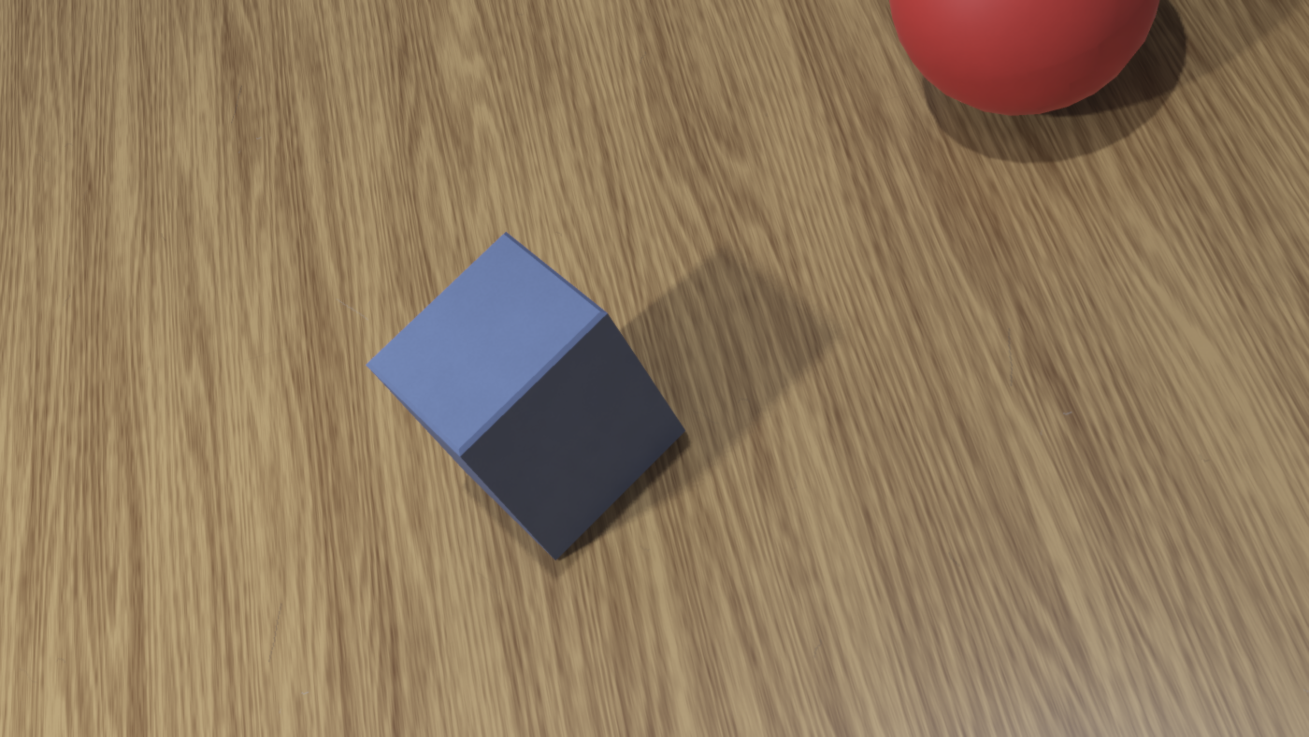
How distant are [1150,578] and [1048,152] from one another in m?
0.15

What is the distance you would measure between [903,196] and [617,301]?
0.10 m

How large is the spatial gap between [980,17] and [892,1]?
0.04m

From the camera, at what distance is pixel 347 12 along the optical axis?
68.0 centimetres

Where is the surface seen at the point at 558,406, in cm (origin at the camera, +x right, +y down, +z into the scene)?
(-2.7, 1.1, 46.3)

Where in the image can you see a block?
[530,393]

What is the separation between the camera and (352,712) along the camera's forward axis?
500 mm

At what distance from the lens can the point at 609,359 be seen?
18.39 inches

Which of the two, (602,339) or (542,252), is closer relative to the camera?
(602,339)

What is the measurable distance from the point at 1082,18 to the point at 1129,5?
0.69 inches

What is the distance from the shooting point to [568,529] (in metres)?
0.50

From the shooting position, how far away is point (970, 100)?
1.662 ft

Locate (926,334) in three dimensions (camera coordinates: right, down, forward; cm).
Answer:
(8.4, -1.1, 50.1)

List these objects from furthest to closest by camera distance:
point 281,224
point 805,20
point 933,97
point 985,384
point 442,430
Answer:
point 281,224
point 805,20
point 933,97
point 985,384
point 442,430

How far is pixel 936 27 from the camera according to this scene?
489 mm

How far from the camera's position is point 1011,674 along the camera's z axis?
43.6cm

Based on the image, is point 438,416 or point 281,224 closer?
point 438,416

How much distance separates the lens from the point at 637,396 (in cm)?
48.5
